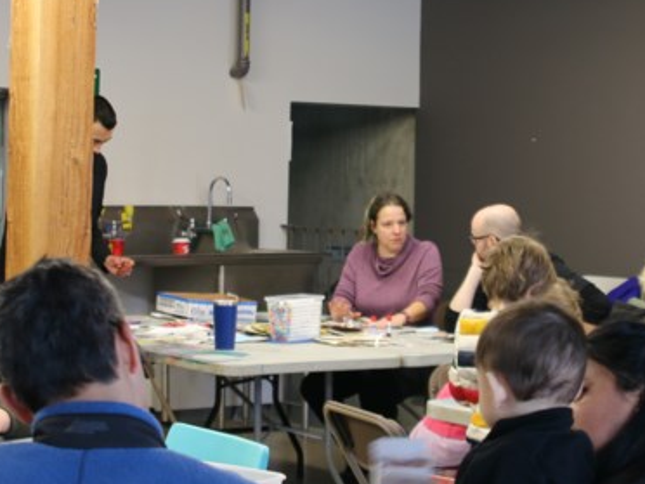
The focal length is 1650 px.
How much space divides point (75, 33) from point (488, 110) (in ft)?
16.9

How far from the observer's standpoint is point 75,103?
6.00 metres

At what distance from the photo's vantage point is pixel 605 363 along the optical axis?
286 centimetres

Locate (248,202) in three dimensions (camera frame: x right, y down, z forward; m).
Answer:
(-0.47, -0.25, 10.49)

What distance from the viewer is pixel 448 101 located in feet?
36.3

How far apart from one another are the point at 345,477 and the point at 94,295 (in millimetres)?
5482

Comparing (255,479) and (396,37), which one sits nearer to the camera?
(255,479)

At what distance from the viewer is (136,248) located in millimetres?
9898

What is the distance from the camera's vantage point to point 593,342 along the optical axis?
2.89 m

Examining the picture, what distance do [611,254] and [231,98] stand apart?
2.56 meters

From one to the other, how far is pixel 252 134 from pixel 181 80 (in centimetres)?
62

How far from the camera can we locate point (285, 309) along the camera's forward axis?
6.80m

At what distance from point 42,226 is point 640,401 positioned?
3.58 meters

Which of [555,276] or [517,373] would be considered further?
[555,276]

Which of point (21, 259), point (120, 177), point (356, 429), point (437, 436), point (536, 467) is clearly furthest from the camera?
point (120, 177)

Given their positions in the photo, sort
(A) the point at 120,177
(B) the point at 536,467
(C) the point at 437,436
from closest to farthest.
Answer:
(B) the point at 536,467 → (C) the point at 437,436 → (A) the point at 120,177

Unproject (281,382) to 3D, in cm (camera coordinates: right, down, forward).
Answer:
(-23, 79, 937)

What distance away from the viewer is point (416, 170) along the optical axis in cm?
1126

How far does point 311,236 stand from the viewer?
11.6 meters

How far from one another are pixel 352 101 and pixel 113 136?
179 cm

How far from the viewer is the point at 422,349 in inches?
261

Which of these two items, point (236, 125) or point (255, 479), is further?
point (236, 125)

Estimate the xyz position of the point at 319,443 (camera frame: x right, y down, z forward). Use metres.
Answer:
(-0.01, 1.07, 8.80)
